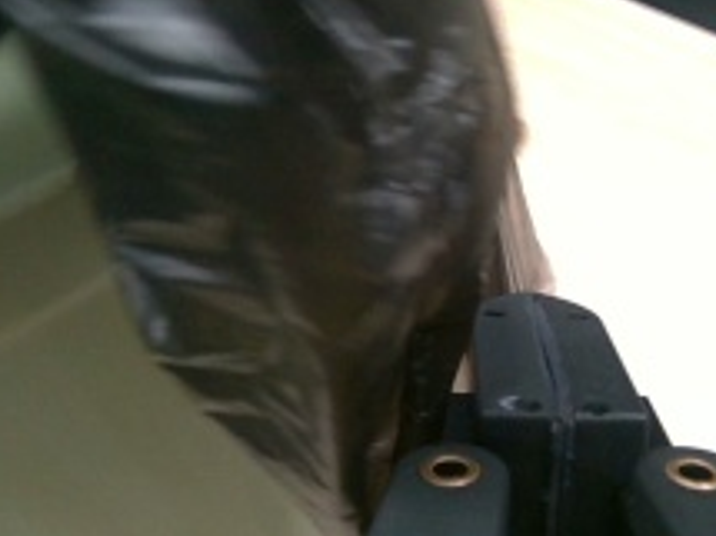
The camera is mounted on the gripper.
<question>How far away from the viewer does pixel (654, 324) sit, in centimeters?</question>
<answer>28.0 centimeters</answer>
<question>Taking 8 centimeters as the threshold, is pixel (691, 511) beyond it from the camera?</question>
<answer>no</answer>
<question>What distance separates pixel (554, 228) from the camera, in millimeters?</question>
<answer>326 millimeters</answer>
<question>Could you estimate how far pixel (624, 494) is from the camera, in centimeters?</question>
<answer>7.0 centimeters</answer>
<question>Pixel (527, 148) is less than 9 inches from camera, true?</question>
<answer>no</answer>
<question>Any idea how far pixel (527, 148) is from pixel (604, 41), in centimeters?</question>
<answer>12.0 centimeters</answer>
